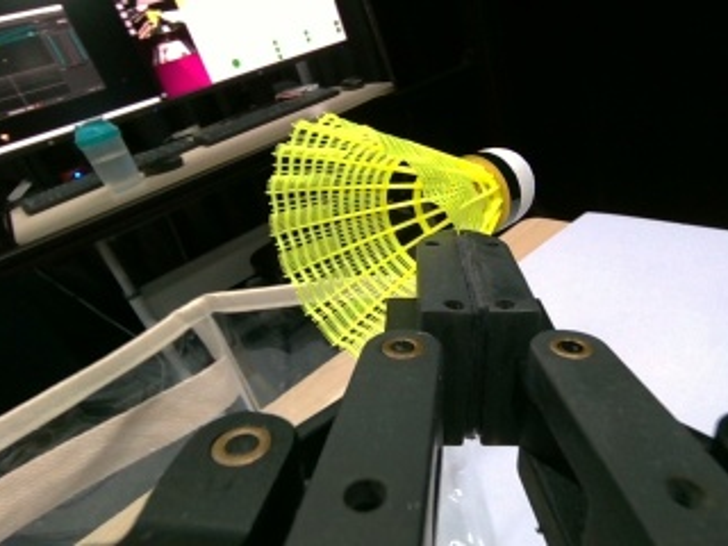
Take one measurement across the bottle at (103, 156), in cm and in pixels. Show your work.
True span: about 8.1 cm
Opposite edges: (91, 163), (125, 145)
Apparent span = sqrt((125 - 91)^2 + (163 - 145)^2) = 38 px
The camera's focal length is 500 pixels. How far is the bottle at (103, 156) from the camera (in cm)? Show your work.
Depth = focal length * true span / apparent span = 500 * 8.1 / 38 = 106.6 cm
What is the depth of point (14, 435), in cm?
18.8
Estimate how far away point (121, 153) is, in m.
1.099
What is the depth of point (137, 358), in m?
0.215
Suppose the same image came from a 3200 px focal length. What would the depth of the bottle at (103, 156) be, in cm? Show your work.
Depth = focal length * true span / apparent span = 3200 * 8.1 / 38 = 682.1 cm
